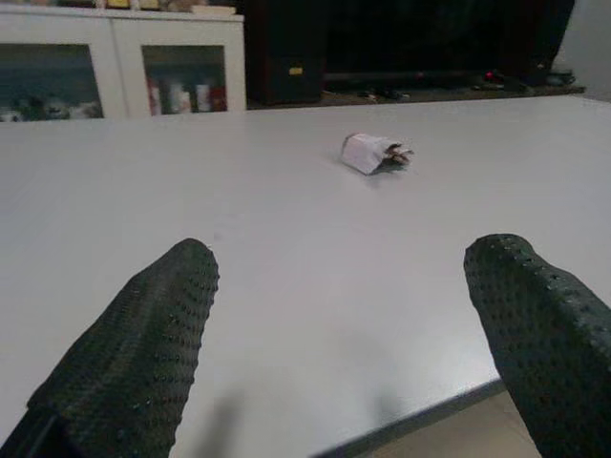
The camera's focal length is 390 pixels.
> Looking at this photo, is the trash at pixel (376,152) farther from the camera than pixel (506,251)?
Yes
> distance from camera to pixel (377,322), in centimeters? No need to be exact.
~25 cm
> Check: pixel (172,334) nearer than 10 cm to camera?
Yes
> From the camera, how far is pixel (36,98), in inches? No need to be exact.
~38 in
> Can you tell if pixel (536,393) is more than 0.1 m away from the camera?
No
